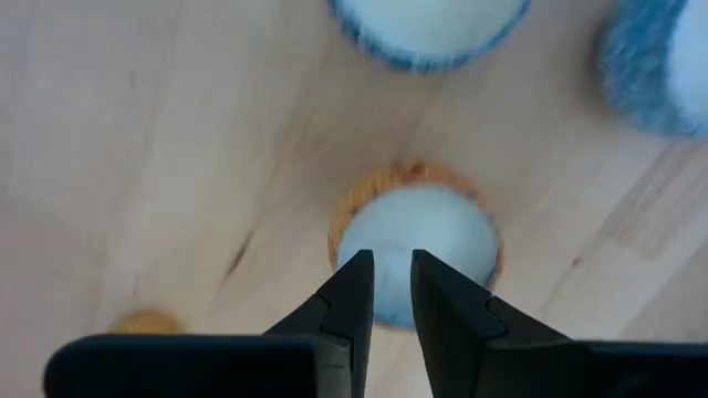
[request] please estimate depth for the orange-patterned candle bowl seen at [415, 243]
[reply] 115 mm
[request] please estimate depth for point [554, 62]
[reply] 132 mm
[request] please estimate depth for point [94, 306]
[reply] 166 mm
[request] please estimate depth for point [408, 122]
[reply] 139 mm
